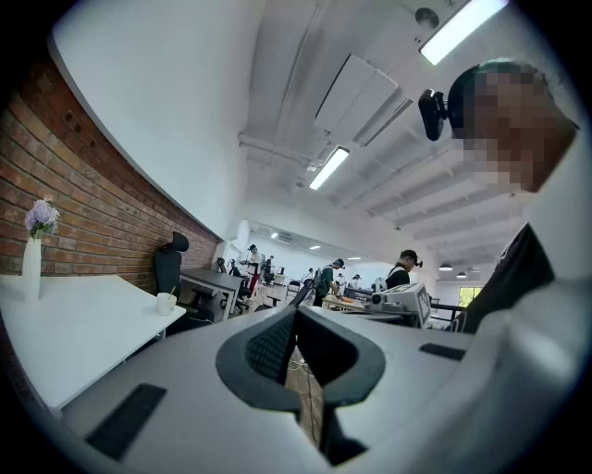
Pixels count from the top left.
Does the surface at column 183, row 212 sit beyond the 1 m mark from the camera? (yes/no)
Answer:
yes
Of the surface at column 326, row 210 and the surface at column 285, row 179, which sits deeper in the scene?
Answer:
the surface at column 326, row 210
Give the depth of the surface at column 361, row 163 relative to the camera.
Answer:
approximately 2.49 m
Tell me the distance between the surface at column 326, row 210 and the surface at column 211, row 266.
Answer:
approximately 3.39 m
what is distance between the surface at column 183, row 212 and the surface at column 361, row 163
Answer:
approximately 3.10 m
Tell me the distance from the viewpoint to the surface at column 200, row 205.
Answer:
approximately 1.45 m
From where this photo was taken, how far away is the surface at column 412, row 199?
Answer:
approximately 2.81 m
